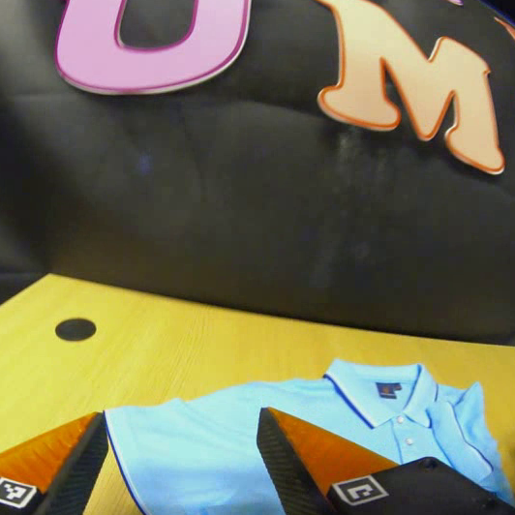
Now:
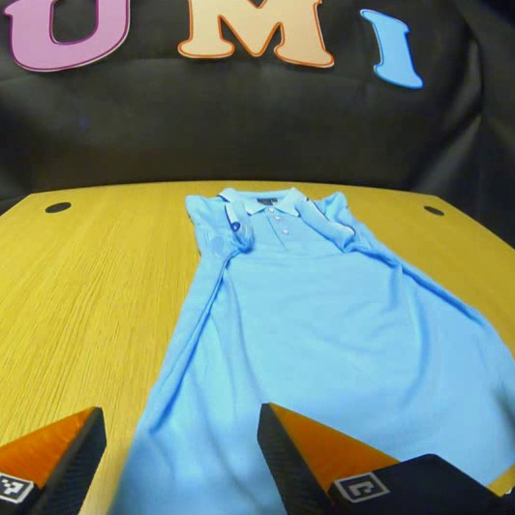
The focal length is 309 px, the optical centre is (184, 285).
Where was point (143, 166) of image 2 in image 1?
[216, 278]
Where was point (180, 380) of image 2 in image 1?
out of view
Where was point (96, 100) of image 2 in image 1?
[167, 156]
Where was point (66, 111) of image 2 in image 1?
[115, 164]
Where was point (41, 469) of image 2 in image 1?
on the gripper
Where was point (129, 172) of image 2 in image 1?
[192, 283]
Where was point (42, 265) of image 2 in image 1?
hidden
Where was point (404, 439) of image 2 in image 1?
out of view
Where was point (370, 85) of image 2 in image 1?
out of view
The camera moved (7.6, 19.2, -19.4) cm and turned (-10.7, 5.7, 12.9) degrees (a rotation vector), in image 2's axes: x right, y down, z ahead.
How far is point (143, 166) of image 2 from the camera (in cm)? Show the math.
Match in image 1: (216, 278)
Lens distortion: too large to triangulate
Depth ≈ 60.5 cm
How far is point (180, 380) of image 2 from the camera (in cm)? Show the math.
Match in image 1: out of view, so can't triangulate
Depth ≈ 22.2 cm
